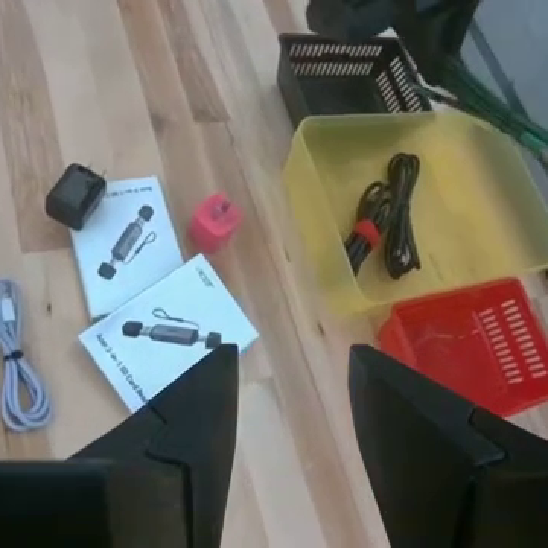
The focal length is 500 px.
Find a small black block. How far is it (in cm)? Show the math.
Pixel: (76, 194)
Opposite edges: (58, 221), (90, 171)
Apparent size = sqrt((90 - 58)**2 + (221 - 171)**2) = 59 px
True size ~ 4.6 cm
Depth = focal length * true size / apparent size = 500 * 4.6 / 59 = 39.0 cm
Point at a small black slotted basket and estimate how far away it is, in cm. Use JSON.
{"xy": [347, 72], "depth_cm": 56.9}
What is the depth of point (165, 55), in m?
0.519
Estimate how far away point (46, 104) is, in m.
0.456
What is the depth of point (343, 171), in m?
0.529
